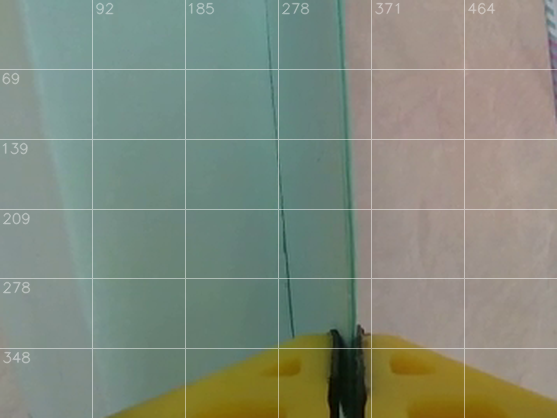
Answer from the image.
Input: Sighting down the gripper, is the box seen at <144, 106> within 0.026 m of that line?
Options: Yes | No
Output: No
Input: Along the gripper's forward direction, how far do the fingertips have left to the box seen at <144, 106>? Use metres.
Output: 0.015 m
